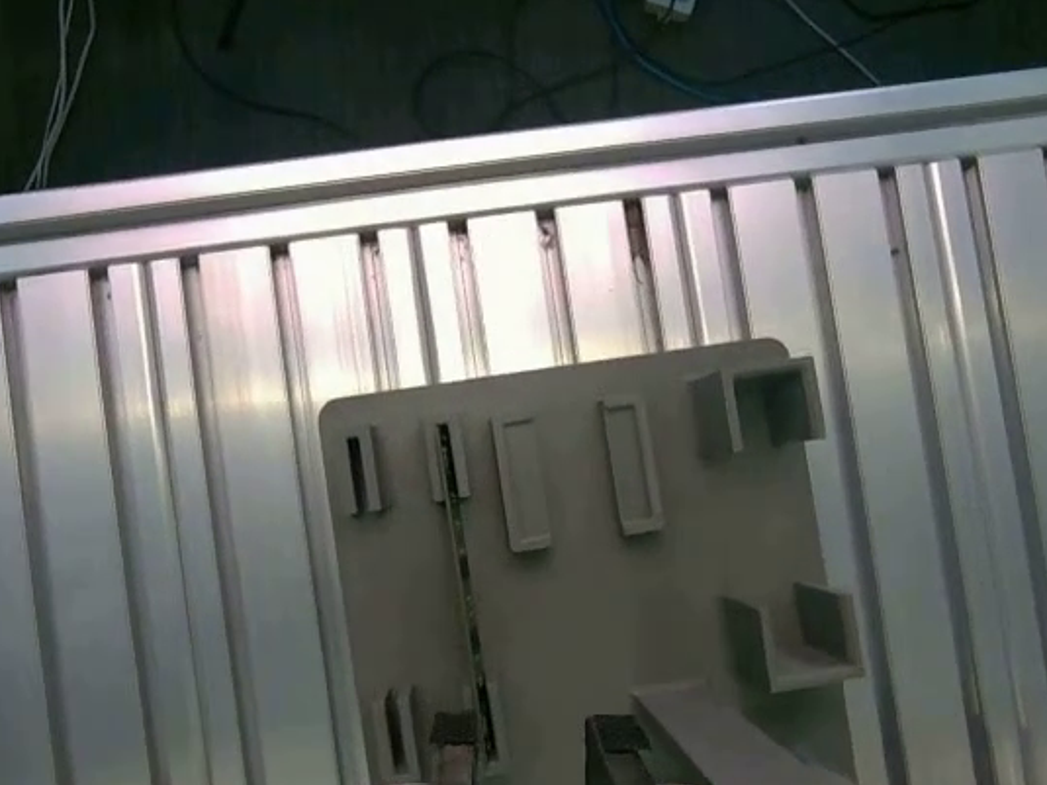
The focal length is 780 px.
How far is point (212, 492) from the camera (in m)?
0.34
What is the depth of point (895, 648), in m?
0.34
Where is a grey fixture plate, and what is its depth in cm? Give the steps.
Position in the image: (642, 500)
Endpoints: (353, 654), (818, 588)
Size in pixels = sqrt((818 - 353)^2 + (654 - 588)^2) = 470 px
Physical size ≈ 19.5 cm
Distance = focal length * physical size / size in pixels = 780 * 19.5 / 470 = 32.4 cm
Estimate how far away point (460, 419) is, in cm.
33.1
